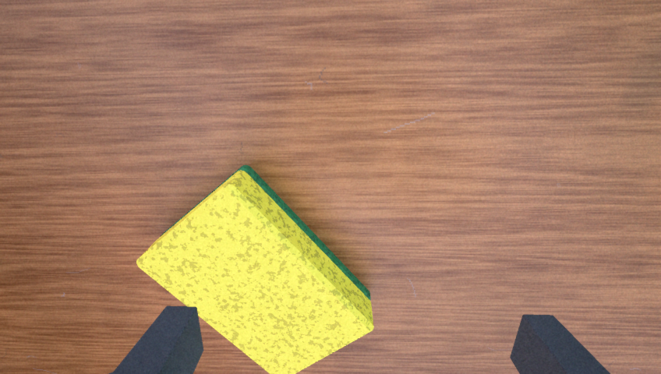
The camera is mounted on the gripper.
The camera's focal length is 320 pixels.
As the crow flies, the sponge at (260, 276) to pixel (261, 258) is 0.4 in.
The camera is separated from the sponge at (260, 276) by 5.4 in.
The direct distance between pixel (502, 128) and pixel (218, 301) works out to 5.6 in.
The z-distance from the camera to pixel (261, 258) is 5.2 in.
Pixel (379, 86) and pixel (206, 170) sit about 3.3 in from each other.
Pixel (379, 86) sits 5.1 in from the camera.
